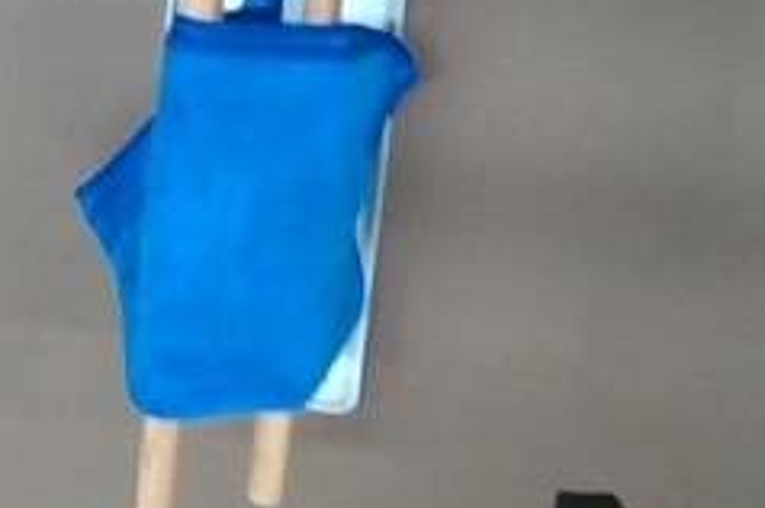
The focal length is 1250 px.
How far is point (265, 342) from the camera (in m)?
0.474
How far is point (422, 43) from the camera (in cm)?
56.6
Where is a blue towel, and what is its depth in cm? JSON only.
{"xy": [223, 213], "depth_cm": 45.7}
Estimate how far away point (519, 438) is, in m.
0.592
